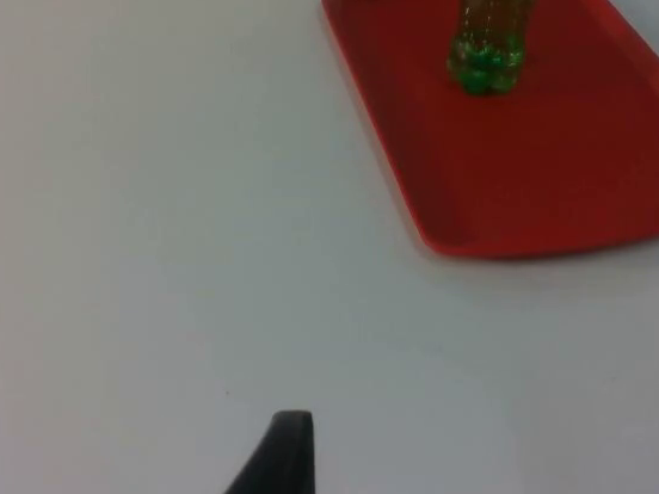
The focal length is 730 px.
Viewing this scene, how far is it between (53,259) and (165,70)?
217 mm

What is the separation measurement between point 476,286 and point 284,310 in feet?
0.424

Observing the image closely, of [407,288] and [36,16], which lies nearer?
[407,288]

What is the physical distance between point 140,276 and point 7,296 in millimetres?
85

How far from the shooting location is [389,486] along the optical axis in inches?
15.77

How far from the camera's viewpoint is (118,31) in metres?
0.681

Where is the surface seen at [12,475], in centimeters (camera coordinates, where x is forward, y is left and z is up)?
(40.7, 17.5, -12.6)

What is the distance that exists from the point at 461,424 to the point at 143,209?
27.3cm

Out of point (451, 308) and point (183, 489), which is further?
point (451, 308)

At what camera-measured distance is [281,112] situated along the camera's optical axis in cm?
60.6

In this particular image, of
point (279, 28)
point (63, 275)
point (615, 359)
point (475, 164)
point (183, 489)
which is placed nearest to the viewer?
point (183, 489)

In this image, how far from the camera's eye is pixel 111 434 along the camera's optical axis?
42.1 centimetres

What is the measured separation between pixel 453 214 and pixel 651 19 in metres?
0.323

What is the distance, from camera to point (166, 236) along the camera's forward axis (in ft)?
1.703

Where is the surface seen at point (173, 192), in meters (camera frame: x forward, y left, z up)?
(0.547, 0.116, 0.040)

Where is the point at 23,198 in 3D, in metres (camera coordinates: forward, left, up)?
(0.544, 0.224, 0.035)

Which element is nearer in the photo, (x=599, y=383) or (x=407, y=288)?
(x=599, y=383)

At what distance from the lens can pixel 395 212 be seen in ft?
1.744

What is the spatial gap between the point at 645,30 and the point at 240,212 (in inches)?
16.54

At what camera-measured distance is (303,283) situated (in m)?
0.491

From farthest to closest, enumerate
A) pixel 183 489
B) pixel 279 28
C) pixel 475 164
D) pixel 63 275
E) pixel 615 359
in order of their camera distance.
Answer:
pixel 279 28 → pixel 475 164 → pixel 63 275 → pixel 615 359 → pixel 183 489

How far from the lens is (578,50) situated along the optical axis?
0.654 metres

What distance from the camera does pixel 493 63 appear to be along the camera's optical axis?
58.9 cm
